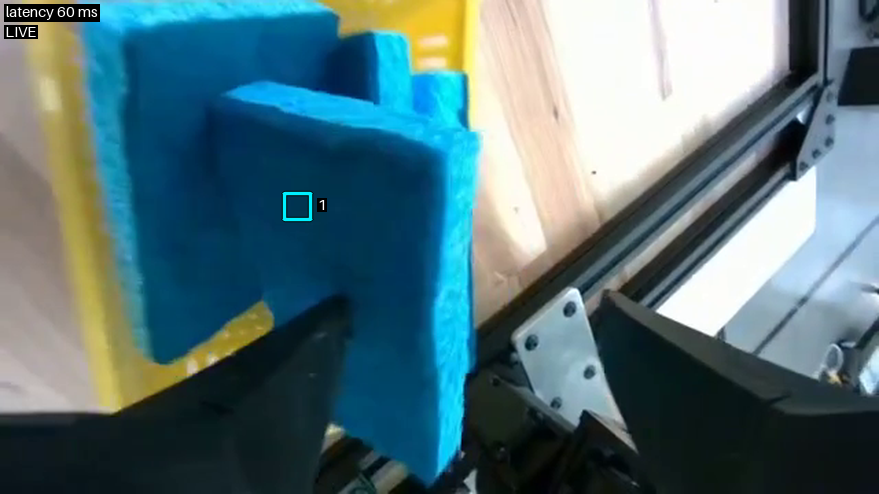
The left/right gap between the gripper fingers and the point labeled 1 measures 0.04 m to the left.
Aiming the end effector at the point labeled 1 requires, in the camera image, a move up.
